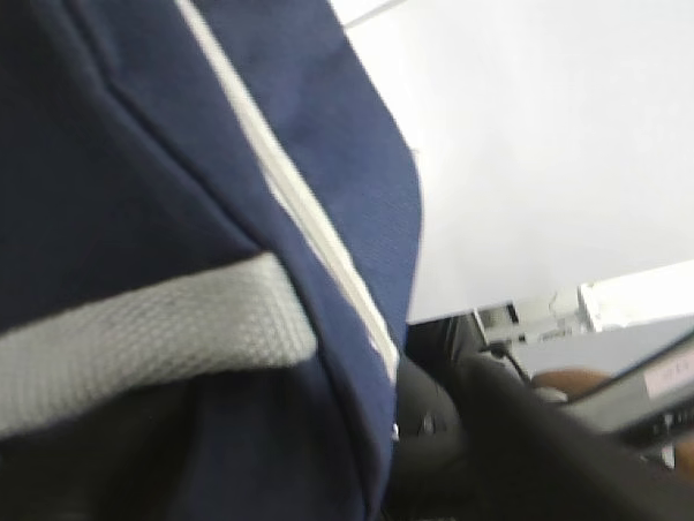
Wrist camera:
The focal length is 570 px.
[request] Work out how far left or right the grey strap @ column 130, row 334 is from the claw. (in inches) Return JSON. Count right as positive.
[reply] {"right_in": -1.4}
